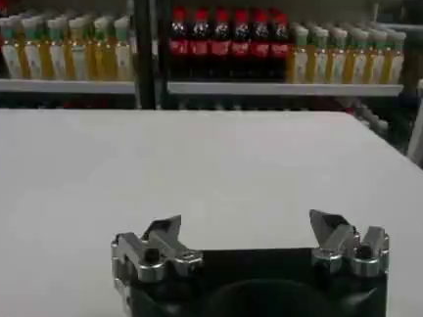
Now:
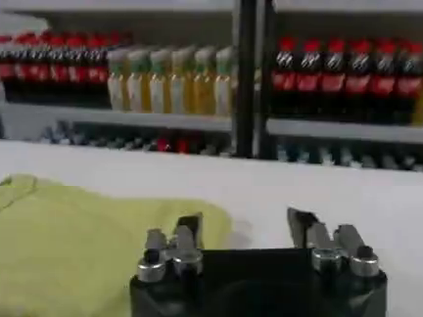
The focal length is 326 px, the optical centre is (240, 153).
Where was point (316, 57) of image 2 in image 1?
[206, 25]
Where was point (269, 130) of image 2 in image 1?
[170, 91]
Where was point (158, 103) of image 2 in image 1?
[60, 69]
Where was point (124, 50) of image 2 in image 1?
[16, 17]
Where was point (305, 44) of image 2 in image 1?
[196, 14]
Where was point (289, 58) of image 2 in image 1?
[182, 26]
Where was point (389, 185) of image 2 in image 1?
[249, 119]
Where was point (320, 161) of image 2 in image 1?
hidden
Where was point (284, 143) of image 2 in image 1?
[184, 101]
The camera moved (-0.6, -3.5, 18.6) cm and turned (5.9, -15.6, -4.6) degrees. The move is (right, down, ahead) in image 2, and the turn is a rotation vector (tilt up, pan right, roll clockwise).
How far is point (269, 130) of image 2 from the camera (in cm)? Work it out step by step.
Same point in image 1: (170, 91)
Lens distortion: small
With the camera's turn undone = (170, 91) rotated by (-5.9, 15.6, 4.6) degrees = (264, 125)
Disparity in x = 264 - 269 = -5 px, too small to triangulate
Depth ~ 99.0 cm
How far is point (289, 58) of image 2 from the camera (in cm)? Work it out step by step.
Same point in image 1: (182, 26)
Lens distortion: small
With the camera's turn undone = (182, 26) rotated by (-5.9, 15.6, 4.6) degrees = (281, 64)
Disparity in x = 281 - 289 = -8 px, too small to triangulate
Depth ~ 96.4 cm
